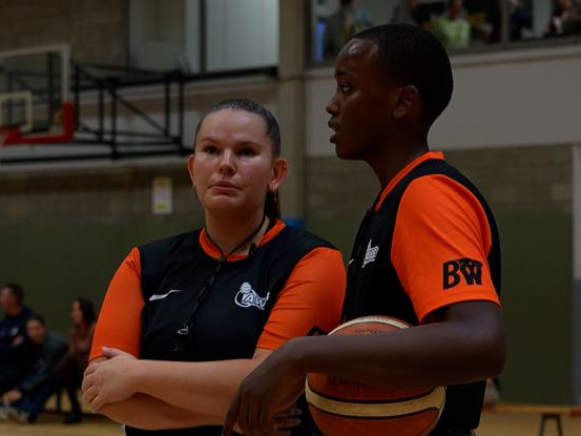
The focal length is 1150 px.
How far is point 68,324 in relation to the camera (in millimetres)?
17610

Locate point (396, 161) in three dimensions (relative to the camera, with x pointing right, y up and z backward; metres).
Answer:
(0.21, 0.11, -2.26)

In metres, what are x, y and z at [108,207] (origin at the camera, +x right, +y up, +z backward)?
(-2.79, 0.16, -17.63)

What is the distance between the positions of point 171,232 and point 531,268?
544cm

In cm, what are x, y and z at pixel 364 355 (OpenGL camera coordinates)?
(12, -23, -191)

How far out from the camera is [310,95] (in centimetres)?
1553

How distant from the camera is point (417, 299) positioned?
6.63 ft

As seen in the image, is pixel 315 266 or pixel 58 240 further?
pixel 58 240

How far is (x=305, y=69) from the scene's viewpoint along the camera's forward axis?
15608 mm

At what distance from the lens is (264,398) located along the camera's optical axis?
1955mm

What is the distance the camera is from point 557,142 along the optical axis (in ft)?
44.7

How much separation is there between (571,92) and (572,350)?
3.05 meters

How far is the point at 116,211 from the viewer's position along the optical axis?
17550 mm

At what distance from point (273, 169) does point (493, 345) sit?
122 cm

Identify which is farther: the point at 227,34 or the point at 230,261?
the point at 227,34

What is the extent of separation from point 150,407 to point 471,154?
11.9 m

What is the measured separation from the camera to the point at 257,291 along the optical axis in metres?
2.86

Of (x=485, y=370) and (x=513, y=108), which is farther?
(x=513, y=108)

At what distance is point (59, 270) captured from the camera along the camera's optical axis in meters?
17.9

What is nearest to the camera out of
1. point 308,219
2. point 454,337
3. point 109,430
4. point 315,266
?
point 454,337

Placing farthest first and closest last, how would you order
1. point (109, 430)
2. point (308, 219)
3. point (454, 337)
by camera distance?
point (308, 219), point (109, 430), point (454, 337)

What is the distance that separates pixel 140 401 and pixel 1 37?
17.0 metres

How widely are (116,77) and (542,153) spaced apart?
667 cm
